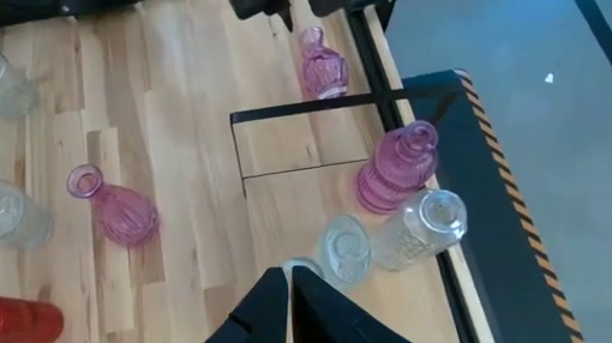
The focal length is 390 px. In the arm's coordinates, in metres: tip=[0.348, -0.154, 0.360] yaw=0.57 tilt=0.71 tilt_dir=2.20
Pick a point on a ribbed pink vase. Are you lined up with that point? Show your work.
Ribbed pink vase: at (400, 168)
Spot straight below the gripper: (276, 341)
Offset right in the image ≈ 0.116 m
Offset up in the image ≈ 0.146 m
Image right, in the arm's axes = (cos(yaw), sin(yaw)) = (cos(0.57), sin(0.57)) = (0.842, 0.540)
Image up, in the arm's axes = (-sin(yaw), cos(yaw)) = (-0.540, 0.842)
Move = offset right · image right + offset up · image up = 0.116 · (0.842, 0.540) + 0.146 · (-0.540, 0.842) = (0.019, 0.186) m
Target = tip + move = (0.348, -0.154) + (0.019, 0.186) = (0.367, 0.032) m
Length of the move = √(0.019² + 0.186²) = 0.187 m
Lined up (within 0.02 m)? 0.187 ≥ 0.02, so no
